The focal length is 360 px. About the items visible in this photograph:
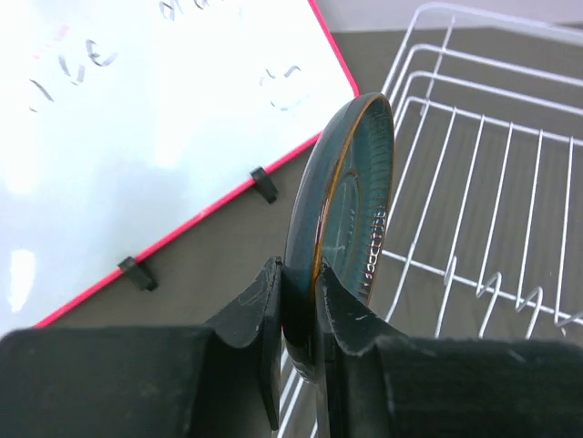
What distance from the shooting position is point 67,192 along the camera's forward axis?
0.298 m

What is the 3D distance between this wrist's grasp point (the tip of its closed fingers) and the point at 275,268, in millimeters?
23

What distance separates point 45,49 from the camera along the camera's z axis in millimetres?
279

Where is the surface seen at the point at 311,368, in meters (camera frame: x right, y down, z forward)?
(0.005, 0.050, 0.119)

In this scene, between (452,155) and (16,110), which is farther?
(452,155)

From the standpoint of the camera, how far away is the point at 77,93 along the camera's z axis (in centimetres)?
29.1

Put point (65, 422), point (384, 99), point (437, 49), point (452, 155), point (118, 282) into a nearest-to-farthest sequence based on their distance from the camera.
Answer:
point (65, 422), point (384, 99), point (118, 282), point (452, 155), point (437, 49)

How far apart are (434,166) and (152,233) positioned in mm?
290

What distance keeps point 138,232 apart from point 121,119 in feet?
0.325

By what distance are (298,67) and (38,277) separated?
0.306 m

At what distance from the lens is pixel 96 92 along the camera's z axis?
29.5cm

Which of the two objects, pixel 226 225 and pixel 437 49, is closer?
pixel 226 225

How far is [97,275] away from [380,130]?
0.272 m

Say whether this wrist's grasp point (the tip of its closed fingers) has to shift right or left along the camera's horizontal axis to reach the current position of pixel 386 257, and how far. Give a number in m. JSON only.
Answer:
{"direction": "right", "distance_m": 0.084}

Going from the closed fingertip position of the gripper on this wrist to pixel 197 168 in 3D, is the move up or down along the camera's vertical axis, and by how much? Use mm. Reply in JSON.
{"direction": "up", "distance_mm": 67}

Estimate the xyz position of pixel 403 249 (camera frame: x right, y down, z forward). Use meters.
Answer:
(0.101, 0.028, 0.336)

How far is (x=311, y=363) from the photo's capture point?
118 millimetres

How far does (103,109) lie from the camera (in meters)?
0.299

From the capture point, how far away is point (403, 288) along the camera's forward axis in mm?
320

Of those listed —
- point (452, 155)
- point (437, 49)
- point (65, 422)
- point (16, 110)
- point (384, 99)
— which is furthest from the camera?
point (437, 49)

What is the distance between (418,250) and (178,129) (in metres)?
0.250

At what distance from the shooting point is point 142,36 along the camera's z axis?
0.992 feet

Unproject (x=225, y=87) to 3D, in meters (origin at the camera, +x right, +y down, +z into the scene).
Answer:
(-0.067, -0.125, 0.334)

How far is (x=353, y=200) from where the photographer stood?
204mm

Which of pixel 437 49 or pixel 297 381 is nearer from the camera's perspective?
pixel 297 381

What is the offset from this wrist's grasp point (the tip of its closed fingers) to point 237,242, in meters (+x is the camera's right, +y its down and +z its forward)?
(-0.058, 0.003, 0.199)

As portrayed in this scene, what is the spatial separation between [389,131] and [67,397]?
192 millimetres
